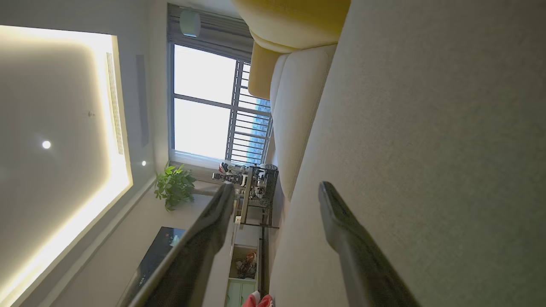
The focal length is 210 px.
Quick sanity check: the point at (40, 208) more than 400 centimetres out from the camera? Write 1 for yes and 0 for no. 0
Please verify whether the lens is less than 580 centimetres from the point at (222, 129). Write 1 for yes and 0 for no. 1
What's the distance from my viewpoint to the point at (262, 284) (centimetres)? About 272.8 centimetres
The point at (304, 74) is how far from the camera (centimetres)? About 74.7 centimetres
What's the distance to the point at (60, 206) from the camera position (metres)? About 2.374 metres
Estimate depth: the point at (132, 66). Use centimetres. About 307.1 centimetres
